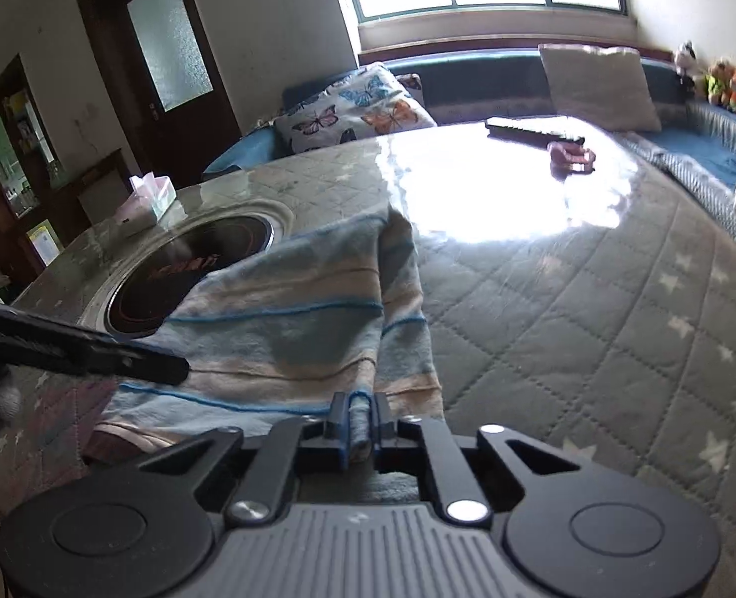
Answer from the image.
Taking point (388, 429) as the closer one, how much farther is point (464, 429)? Answer: 77 millimetres.
Report the depth value at point (392, 325). Answer: 190 millimetres.
I want the one farther from the camera, point (172, 212) or point (192, 538). Answer: Point (172, 212).
For my depth test, please say which of point (344, 106) and point (647, 397) is the farther object. Answer: Point (344, 106).
